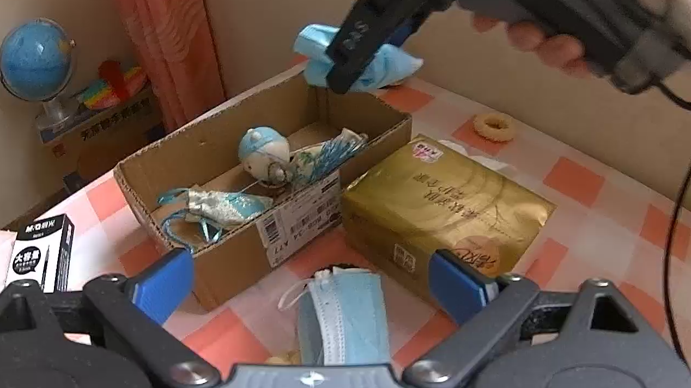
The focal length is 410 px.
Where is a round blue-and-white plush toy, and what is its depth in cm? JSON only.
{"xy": [262, 152], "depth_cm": 35.7}
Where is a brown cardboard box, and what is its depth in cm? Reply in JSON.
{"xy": [199, 154], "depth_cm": 37.3}
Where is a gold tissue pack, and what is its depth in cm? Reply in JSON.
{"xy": [429, 198], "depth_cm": 27.2}
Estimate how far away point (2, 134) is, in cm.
93.2
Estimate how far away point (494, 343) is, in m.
0.067
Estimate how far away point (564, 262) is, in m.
0.276
